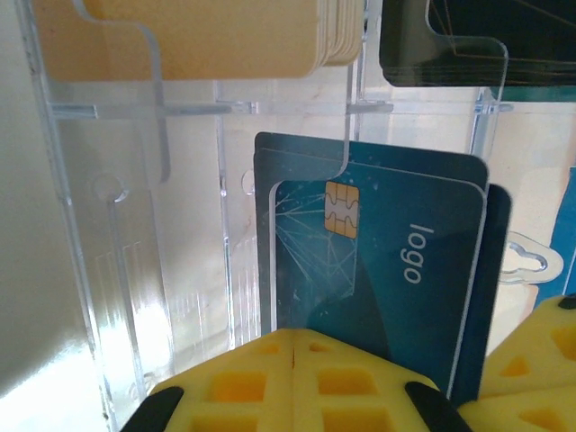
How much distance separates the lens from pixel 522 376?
6.9cm

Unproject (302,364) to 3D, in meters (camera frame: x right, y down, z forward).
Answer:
(0.003, 0.030, 0.070)

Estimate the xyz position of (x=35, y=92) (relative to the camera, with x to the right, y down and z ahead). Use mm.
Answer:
(-50, -25, 70)

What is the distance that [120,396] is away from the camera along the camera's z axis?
0.326 feet

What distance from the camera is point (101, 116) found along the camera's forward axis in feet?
0.264

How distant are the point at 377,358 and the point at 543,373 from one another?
0.032 metres

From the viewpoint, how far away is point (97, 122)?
80 millimetres

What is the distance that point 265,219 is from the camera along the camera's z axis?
0.083 m

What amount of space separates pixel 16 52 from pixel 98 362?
7.4 centimetres

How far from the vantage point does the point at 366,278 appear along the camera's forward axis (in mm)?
72

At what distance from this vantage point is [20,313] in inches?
2.95

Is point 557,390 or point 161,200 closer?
point 557,390

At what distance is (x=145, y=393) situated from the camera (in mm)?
107

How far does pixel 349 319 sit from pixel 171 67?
63mm

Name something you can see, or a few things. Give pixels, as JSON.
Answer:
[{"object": "clear slotted rack", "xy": [136, 226]}]

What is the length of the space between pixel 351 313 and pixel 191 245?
0.057m

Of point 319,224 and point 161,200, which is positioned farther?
point 161,200
